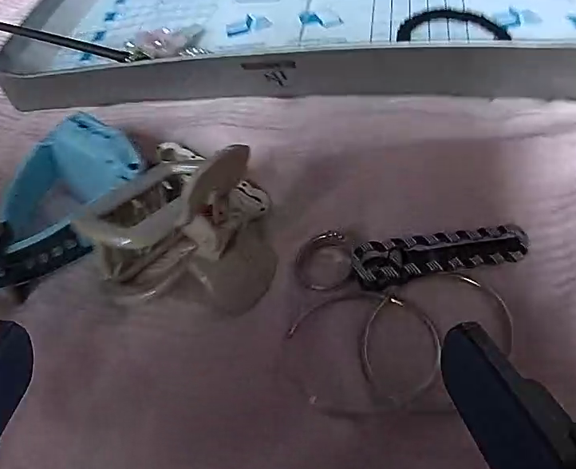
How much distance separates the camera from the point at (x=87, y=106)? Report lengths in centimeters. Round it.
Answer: 25 centimeters.
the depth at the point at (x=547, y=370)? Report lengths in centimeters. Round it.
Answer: 12 centimeters.
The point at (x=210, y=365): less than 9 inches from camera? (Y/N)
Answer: Y.
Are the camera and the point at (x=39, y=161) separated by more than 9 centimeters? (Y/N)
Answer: Y.
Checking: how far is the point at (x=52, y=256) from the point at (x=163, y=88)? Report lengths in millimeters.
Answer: 106 millimeters.
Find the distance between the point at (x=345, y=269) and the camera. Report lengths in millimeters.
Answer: 159 millimeters.
